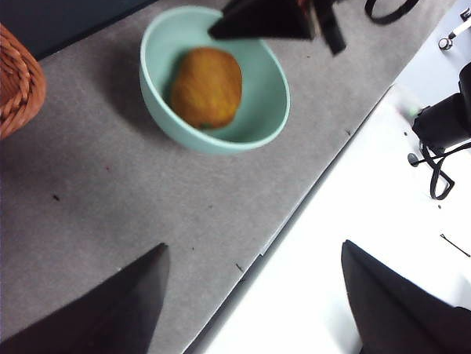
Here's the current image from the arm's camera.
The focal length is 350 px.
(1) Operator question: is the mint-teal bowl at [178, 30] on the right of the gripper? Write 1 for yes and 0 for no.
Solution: 0
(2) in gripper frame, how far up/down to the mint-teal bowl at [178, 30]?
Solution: Up by 2.9 in.
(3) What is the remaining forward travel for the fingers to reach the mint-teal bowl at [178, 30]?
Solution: 8.0 in.
